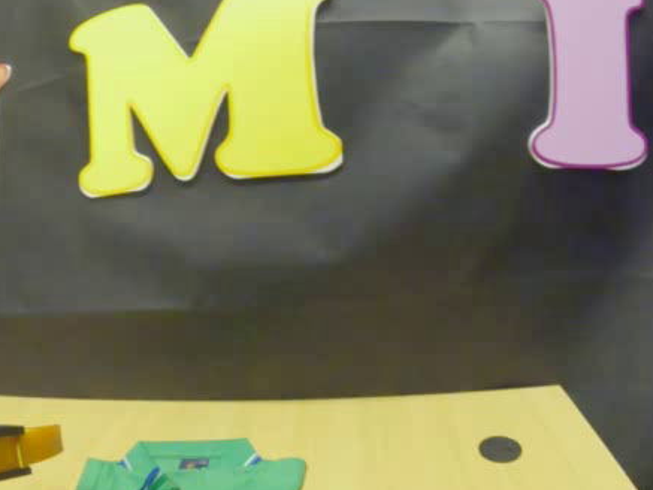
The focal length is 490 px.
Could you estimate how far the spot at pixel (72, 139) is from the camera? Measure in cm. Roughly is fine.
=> The depth is 57 cm.
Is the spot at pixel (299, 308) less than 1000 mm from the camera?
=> yes
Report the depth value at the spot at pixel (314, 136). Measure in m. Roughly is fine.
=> The depth is 0.54 m.
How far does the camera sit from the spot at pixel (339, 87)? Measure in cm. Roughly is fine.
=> About 52 cm.
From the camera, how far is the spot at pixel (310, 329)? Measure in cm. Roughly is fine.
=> The depth is 60 cm.
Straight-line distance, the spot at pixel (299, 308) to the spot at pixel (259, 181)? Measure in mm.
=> Roughly 183 mm.
